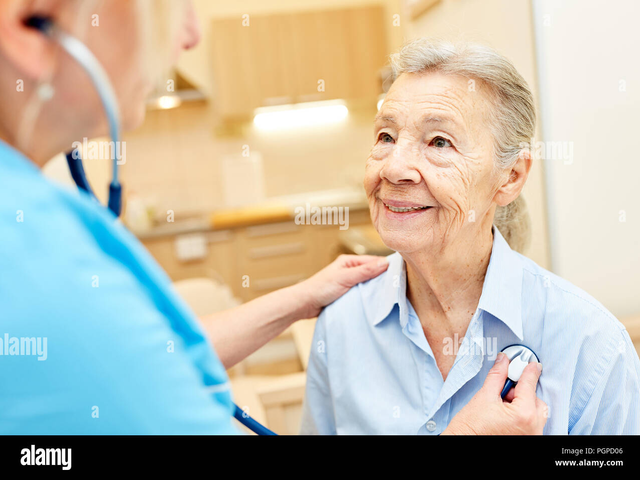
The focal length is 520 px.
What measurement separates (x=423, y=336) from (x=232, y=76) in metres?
3.62

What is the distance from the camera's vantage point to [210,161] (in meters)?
4.57

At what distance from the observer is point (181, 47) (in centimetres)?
42

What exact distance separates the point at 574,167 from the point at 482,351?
1.91 ft

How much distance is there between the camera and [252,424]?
882 mm

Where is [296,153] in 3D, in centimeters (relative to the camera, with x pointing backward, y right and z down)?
(-463, -21, -76)

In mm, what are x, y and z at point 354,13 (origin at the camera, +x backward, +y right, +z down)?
(-4175, 273, -1813)

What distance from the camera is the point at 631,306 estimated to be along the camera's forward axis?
51.3 inches

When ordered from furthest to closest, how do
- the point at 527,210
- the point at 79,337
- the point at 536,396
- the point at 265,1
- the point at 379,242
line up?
1. the point at 265,1
2. the point at 379,242
3. the point at 527,210
4. the point at 536,396
5. the point at 79,337

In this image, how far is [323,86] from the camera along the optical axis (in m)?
4.13

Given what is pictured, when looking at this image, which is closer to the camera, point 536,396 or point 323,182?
point 536,396

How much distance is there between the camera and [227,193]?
433cm

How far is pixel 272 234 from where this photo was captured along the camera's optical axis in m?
3.89

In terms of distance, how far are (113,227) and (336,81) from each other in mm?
4089

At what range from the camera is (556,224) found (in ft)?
4.11

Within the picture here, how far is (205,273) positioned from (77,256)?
357 cm

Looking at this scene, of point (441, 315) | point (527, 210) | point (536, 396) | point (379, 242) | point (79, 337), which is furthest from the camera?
point (379, 242)

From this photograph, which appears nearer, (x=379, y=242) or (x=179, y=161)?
(x=379, y=242)

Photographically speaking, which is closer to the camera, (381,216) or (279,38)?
(381,216)

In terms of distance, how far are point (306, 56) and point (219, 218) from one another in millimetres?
1506

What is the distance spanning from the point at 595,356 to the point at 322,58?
3.74 meters

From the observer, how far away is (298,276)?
395 centimetres

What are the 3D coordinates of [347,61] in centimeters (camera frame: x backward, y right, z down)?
(-421, 22, -144)
